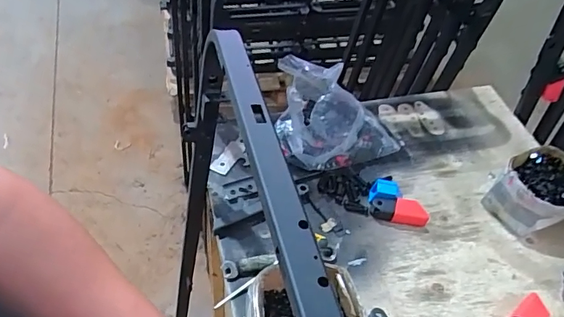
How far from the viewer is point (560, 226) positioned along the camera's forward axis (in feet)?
2.737

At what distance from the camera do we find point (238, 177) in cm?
79.7

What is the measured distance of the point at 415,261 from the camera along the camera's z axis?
73.2cm

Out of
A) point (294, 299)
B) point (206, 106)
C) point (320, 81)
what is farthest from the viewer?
point (320, 81)

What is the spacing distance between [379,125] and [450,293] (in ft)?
1.097

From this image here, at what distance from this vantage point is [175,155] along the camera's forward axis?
1.786 metres

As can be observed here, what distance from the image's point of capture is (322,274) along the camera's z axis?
326 millimetres

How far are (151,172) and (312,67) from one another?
1.071m

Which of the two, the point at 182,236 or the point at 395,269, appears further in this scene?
the point at 182,236

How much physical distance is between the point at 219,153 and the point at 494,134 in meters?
0.527

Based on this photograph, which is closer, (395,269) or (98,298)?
(98,298)

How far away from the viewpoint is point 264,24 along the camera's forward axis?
6.305ft

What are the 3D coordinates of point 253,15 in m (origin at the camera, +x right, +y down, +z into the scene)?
(-0.134, -0.571, 1.921)

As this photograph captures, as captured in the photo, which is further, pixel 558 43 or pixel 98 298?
pixel 558 43

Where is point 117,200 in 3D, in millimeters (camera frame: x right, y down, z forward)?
(-632, 158, 1653)

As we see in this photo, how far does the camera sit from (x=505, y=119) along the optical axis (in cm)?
102.5

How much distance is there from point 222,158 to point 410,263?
0.359 metres

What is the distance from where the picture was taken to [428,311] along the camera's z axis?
67.7 cm

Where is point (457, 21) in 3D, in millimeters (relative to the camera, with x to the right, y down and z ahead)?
(323, -255, 976)

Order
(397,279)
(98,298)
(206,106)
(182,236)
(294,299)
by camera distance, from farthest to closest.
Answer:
(182,236), (397,279), (206,106), (98,298), (294,299)

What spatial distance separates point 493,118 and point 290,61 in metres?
0.422

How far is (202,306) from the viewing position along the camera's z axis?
57.87 inches

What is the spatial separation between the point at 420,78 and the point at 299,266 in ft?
2.844
